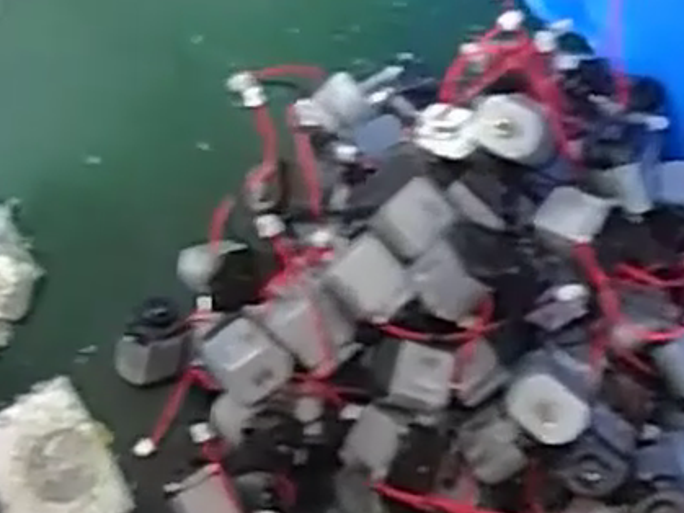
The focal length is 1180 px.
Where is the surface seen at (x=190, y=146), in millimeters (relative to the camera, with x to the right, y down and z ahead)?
(-51, -37, 393)

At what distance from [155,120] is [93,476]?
118mm

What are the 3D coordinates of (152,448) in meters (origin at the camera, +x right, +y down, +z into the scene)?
(-0.059, 0.059, 0.367)

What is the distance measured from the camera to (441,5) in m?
0.407

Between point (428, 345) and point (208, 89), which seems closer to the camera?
point (428, 345)

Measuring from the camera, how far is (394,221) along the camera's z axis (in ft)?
1.024

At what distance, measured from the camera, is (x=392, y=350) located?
1.036ft

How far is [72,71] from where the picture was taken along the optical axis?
390mm

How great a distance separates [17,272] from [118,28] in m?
0.089

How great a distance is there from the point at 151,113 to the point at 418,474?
156 mm

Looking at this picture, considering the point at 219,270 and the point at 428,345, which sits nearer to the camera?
the point at 428,345

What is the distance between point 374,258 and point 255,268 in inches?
2.35

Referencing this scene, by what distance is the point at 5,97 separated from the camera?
0.388m

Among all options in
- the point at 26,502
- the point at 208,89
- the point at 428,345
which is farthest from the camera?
the point at 208,89

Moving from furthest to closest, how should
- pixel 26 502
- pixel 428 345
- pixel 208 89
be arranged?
pixel 208 89
pixel 26 502
pixel 428 345

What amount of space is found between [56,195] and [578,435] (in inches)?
7.44

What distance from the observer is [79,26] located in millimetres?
391

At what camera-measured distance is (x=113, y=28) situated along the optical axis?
1.291 feet

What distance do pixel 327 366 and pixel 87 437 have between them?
0.093 metres

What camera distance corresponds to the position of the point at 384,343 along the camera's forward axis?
0.316m

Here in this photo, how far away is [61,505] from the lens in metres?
0.361

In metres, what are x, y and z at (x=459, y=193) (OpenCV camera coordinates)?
(0.032, -0.018, 0.327)
